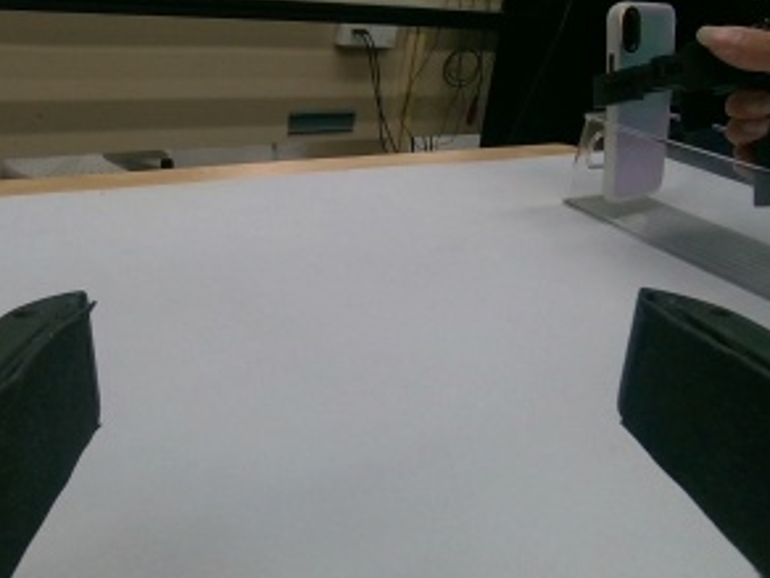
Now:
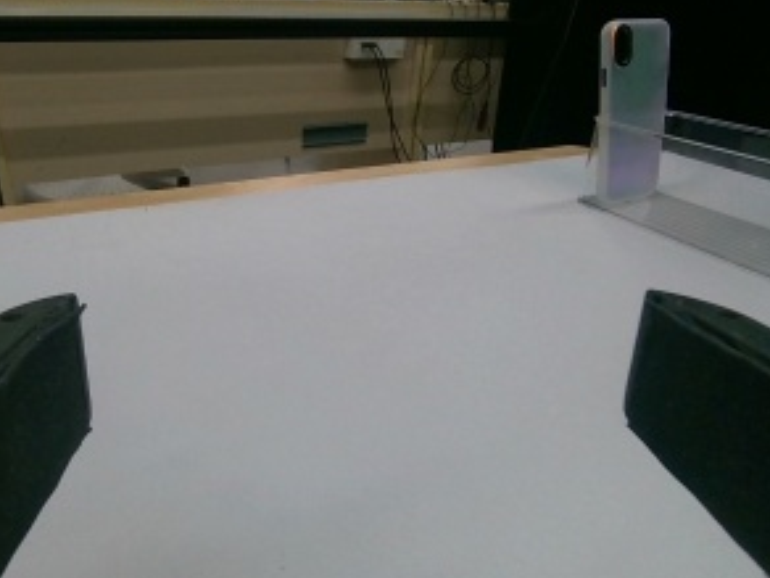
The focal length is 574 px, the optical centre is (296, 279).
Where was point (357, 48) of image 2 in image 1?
[347, 35]
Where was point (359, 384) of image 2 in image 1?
[318, 397]
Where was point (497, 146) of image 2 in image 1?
[485, 141]
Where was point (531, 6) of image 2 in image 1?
[525, 0]
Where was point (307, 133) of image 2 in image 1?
[293, 119]
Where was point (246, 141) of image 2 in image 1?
[231, 125]
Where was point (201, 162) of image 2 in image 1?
[186, 144]
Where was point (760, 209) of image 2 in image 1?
[753, 220]
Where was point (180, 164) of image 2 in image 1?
[163, 146]
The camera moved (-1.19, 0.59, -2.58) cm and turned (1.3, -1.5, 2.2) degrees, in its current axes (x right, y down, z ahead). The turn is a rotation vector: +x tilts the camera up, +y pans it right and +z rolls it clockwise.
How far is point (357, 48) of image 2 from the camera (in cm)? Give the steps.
Same point in image 1: (347, 35)
Lens distortion: small
Without the rotation = (347, 35) rotated by (-1.3, 1.5, -2.2) degrees = (353, 48)
Disparity in x = 353 - 357 = -4 px, too small to triangulate
Depth by eye ~ 158.3 cm
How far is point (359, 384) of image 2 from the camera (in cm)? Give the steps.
Same point in image 1: (318, 397)
Lens distortion: small
Without the rotation = (318, 397) rotated by (-1.3, 1.5, -2.2) degrees = (338, 410)
Disparity in y = 410 - 384 = 26 px
Pixels from centre = 410 - 279 = 131 px
Depth = (focal length * move down - pixels from centre * move ahead) / disparity = (574 * 0.59 - 131 * (-2.58)) / 26 = (338.66 - (-337.98)) / 26 = 676.64 / 26 = 26.0 cm
